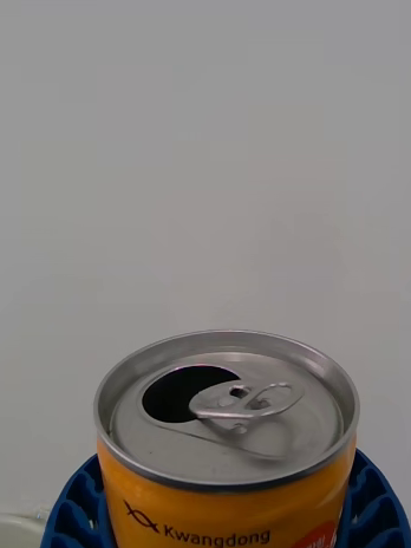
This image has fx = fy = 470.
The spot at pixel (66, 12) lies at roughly 20.4 cm from the camera.
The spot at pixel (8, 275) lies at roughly 24.1 cm from the camera.
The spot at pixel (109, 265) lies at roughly 23.1 cm from the camera.
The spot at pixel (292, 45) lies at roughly 19.3 cm from the camera.
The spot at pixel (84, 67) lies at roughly 20.8 cm from the camera.
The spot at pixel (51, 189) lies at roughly 22.4 cm from the camera.
